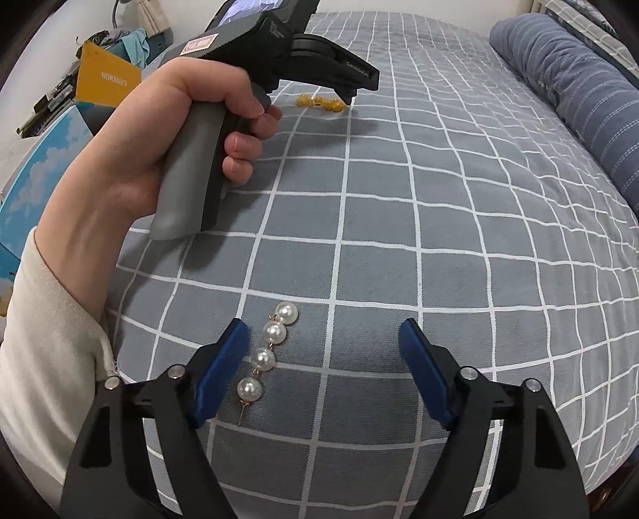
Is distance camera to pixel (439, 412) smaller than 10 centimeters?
yes
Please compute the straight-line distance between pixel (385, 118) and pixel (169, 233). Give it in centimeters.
approximately 21.7 centimeters
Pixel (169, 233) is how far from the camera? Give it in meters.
approximately 0.103 meters
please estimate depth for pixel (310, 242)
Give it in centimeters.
approximately 14.5 centimeters
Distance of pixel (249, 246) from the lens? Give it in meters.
approximately 0.145 meters
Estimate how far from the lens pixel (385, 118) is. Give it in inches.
approximately 8.4 inches
